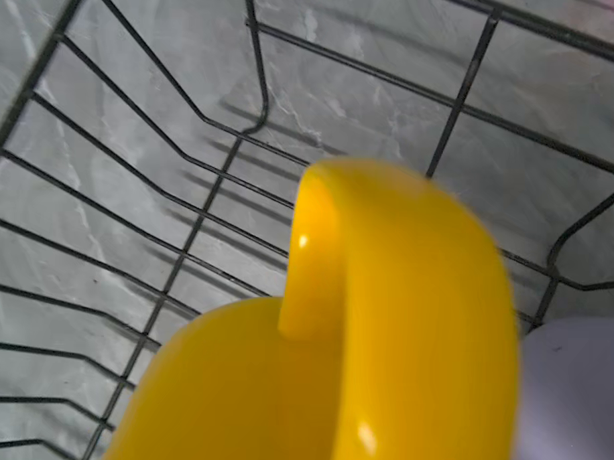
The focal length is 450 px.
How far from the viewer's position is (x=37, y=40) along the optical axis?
0.330 meters

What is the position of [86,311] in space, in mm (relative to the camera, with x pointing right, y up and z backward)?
(-141, -49, -275)

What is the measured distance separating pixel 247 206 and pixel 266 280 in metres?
0.047

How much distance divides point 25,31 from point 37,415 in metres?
0.259

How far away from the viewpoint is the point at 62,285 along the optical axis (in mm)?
283

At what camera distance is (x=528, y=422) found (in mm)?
197

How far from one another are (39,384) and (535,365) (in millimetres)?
281

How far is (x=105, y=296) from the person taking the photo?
279 millimetres

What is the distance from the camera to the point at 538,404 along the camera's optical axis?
18.9 centimetres

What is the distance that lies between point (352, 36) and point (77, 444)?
0.993ft

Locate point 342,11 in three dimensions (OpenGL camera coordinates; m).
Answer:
(0.022, 0.136, -0.322)

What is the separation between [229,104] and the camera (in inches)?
12.13

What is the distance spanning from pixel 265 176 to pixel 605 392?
20.5 centimetres

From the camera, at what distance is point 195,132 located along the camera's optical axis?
0.305 metres

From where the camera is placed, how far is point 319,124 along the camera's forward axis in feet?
0.986

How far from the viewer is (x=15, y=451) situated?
0.259 m

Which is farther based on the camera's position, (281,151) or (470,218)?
(281,151)

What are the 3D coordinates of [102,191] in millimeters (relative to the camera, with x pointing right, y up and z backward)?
(-138, 24, -298)

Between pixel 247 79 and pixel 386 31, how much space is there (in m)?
0.096
